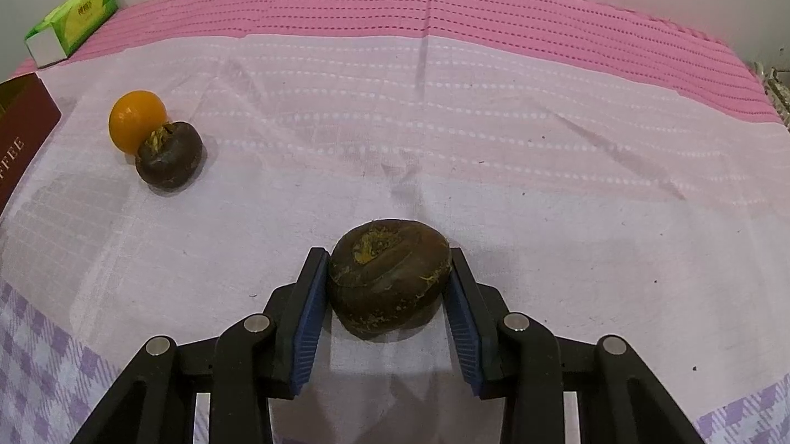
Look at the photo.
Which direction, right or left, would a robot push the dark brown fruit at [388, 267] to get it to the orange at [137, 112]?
left
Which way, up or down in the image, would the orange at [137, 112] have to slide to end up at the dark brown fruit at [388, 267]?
down
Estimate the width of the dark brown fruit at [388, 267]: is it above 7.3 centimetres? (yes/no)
no
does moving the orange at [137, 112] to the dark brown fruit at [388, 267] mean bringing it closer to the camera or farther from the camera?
closer
